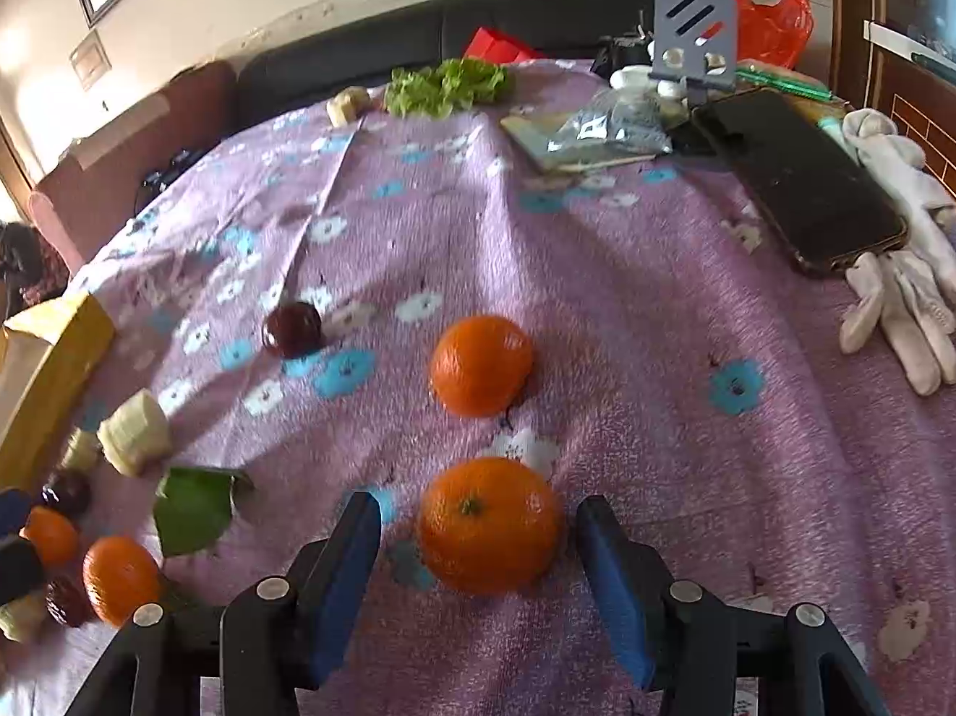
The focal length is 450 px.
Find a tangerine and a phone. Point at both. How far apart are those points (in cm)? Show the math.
Tangerine: at (488, 516), depth ≈ 10.2 cm
Phone: at (826, 207), depth ≈ 15.9 cm
Offset across the image ≈ 21.3 cm
Depth offset = 15.9 - 10.2 = 5.7 cm
Distance = sqrt(offset across the image^2 + depth offset^2) = sqrt(21.3^2 + 5.7^2) = 22.0 cm
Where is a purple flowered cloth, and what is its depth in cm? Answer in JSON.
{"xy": [693, 389], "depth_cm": 14.1}
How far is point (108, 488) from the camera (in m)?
0.166
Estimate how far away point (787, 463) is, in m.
0.114
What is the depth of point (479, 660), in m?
0.104
